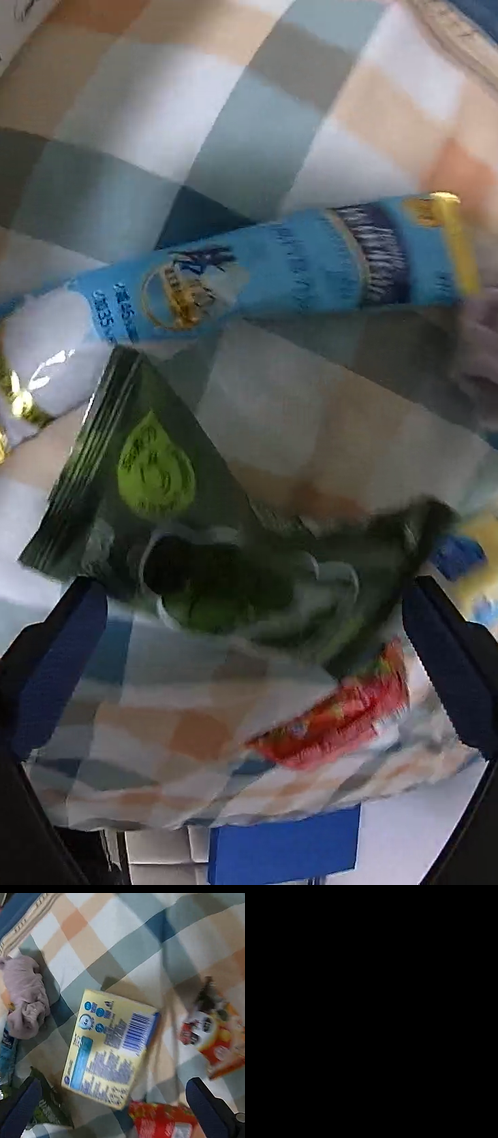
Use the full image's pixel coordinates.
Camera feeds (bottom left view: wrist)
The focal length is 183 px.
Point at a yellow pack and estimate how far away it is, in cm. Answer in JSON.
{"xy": [108, 1045], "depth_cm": 16.2}
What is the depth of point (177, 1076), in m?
0.175
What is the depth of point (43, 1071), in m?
0.211
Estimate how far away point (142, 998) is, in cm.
16.1
